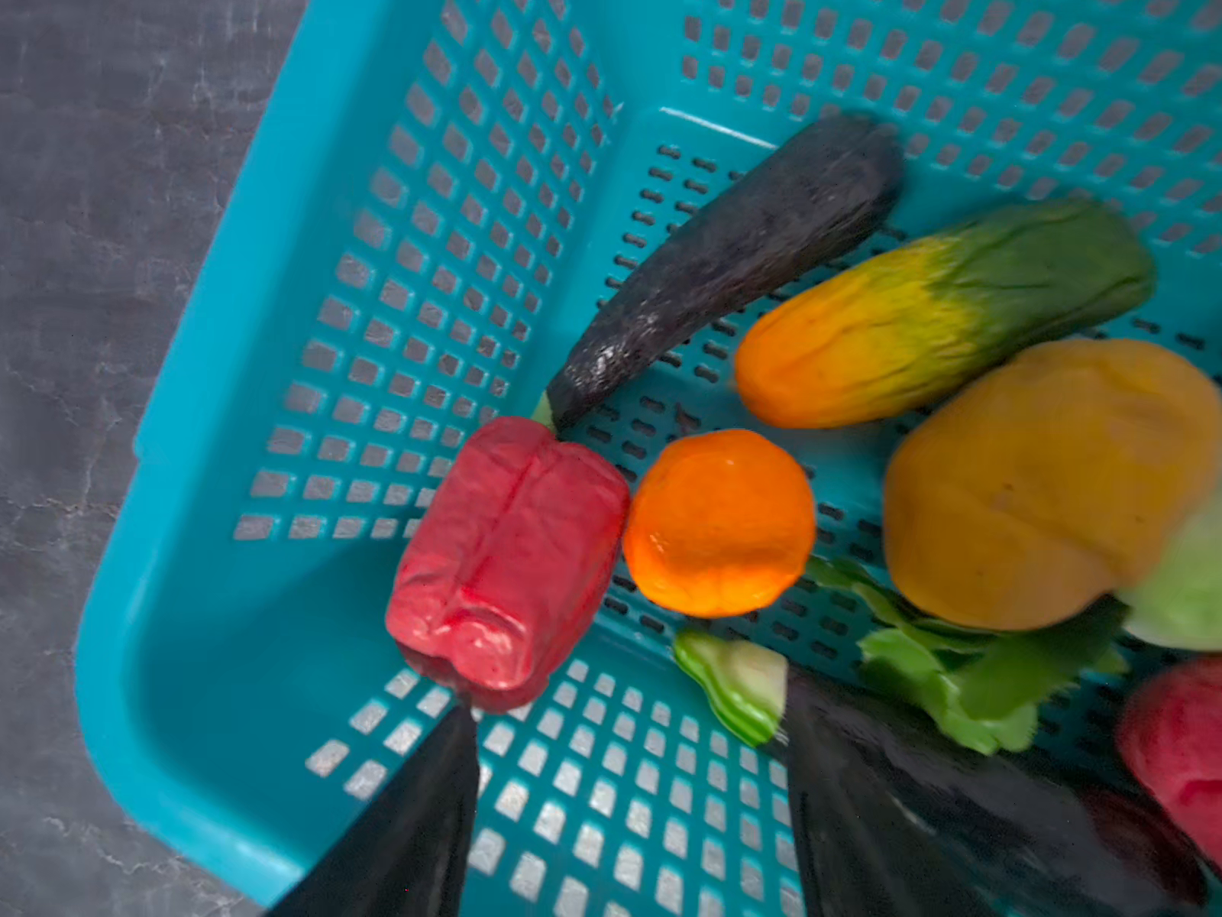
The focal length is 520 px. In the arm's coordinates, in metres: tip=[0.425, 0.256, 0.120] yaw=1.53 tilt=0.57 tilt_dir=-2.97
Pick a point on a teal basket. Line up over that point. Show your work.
Teal basket: pixel (487, 147)
Going straight down, the gripper lands at: (659, 608)
Error right in the image ≈ -0.046 m
Error up in the image ≈ 0.136 m
Image right, in the arm's axes = (cos(yaw), sin(yaw)) = (cos(1.53), sin(1.53)) = (0.041, 0.999)
Image up, in the arm's axes = (-sin(yaw), cos(yaw)) = (-0.999, 0.041)
Move = error right * image right + error up * image up = -0.046 * (0.041, 0.999) + 0.136 * (-0.999, 0.041) = (-0.138, -0.040) m
Goal = tip + move = (0.425, 0.256) + (-0.138, -0.040) = (0.287, 0.216) m
Distance to move = sqrt((-0.138)^2 + (-0.040)^2) = 0.144 m
Lined up already (within 0.02 m)? 0.144 >= 0.02, so no
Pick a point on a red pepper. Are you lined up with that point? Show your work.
Red pepper: pixel (508, 562)
Going straight down, the gripper lands at: (659, 608)
Error right in the image ≈ -0.034 m
Error up in the image ≈ 0.025 m
Image right, in the arm's axes = (cos(yaw), sin(yaw)) = (cos(1.53), sin(1.53)) = (0.041, 0.999)
Image up, in the arm's axes = (-sin(yaw), cos(yaw)) = (-0.999, 0.041)
Move = error right * image right + error up * image up = -0.034 * (0.041, 0.999) + 0.025 * (-0.999, 0.041) = (-0.026, -0.033) m
Goal = tip + move = (0.425, 0.256) + (-0.026, -0.033) = (0.399, 0.223) m
Distance to move = sqrt((-0.026)^2 + (-0.033)^2) = 0.042 m
Lined up (within 0.02 m)? 0.042 >= 0.02, so no
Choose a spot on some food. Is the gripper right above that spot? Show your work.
Food: pixel (1032, 272)
Going straight down, the gripper lands at: (659, 608)
Error right in the image ≈ 0.112 m
Error up in the image ≈ 0.101 m
Image right, in the arm's axes = (cos(yaw), sin(yaw)) = (cos(1.53), sin(1.53)) = (0.041, 0.999)
Image up, in the arm's axes = (-sin(yaw), cos(yaw)) = (-0.999, 0.041)
Move = error right * image right + error up * image up = 0.112 * (0.041, 0.999) + 0.101 * (-0.999, 0.041) = (-0.096, 0.116) m
Goal = tip + move = (0.425, 0.256) + (-0.096, 0.116) = (0.329, 0.372) m
Distance to move = sqrt((-0.096)^2 + 0.116^2) = 0.151 m
Lined up (within 0.02 m)? 0.151 >= 0.02, so no
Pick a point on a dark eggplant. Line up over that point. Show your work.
Dark eggplant: pixel (823, 189)
Going straight down, the gripper lands at: (659, 608)
Error right in the image ≈ 0.057 m
Error up in the image ≈ 0.134 m
Image right, in the arm's axes = (cos(yaw), sin(yaw)) = (cos(1.53), sin(1.53)) = (0.041, 0.999)
Image up, in the arm's axes = (-sin(yaw), cos(yaw)) = (-0.999, 0.041)
Move = error right * image right + error up * image up = 0.057 * (0.041, 0.999) + 0.134 * (-0.999, 0.041) = (-0.132, 0.062) m
Goal = tip + move = (0.425, 0.256) + (-0.132, 0.062) = (0.293, 0.318) m
Distance to move = sqrt((-0.132)^2 + 0.062^2) = 0.146 m
Lined up already (within 0.02 m)? 0.146 >= 0.02, so no
